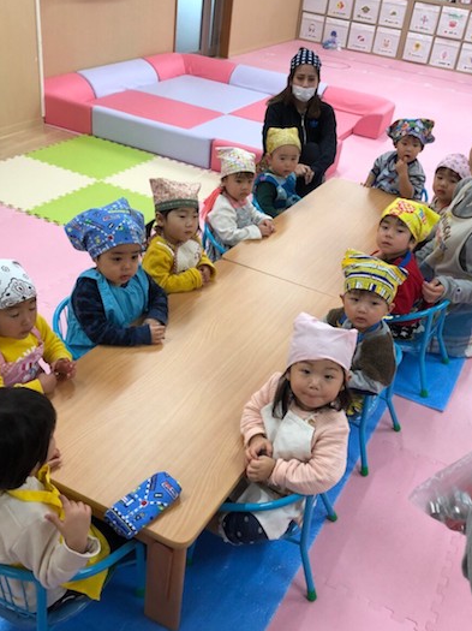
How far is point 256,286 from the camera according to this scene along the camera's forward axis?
2529mm

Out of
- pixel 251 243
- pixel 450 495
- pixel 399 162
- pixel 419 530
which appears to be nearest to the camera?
pixel 450 495

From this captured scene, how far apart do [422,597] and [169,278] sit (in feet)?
4.74

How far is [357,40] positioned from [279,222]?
27.2 ft

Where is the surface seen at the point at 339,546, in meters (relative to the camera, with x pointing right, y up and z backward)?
(0.37, -0.84, -2.23)

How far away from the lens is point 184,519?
153 cm

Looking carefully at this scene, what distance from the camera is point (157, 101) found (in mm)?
6121

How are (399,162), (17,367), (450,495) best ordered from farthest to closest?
1. (399,162)
2. (17,367)
3. (450,495)

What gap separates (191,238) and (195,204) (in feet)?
0.49

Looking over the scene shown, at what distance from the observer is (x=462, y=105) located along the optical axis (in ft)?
26.2

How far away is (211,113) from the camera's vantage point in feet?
19.7

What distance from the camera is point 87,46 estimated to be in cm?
629

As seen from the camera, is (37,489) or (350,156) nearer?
(37,489)

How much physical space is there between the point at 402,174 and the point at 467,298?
40.4 inches

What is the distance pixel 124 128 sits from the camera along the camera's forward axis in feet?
17.6

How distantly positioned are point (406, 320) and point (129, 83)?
4.93 meters

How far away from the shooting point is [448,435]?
283 centimetres

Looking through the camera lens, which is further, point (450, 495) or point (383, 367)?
point (383, 367)

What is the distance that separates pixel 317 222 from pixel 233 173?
0.56m

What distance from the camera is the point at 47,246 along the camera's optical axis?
3.83 m

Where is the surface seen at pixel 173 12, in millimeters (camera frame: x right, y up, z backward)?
(-738, 3585, -7406)

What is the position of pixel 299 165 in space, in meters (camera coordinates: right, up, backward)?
(0.37, 0.88, -3.64)

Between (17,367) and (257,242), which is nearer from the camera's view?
(17,367)
